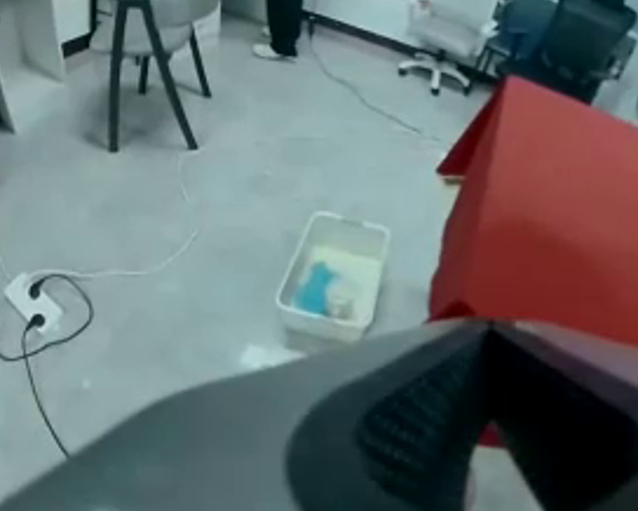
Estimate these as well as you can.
Looking at point (231, 198) and point (308, 57), the camera sits closer to point (231, 198).
By my estimate, point (338, 275) is 1.2 m from the camera.
Of point (254, 87) and point (317, 146), the one with the larger depth is point (254, 87).
Point (606, 29) appears at a camera distance of 1.2 m.
The depth of point (282, 78) is 2.0 m.
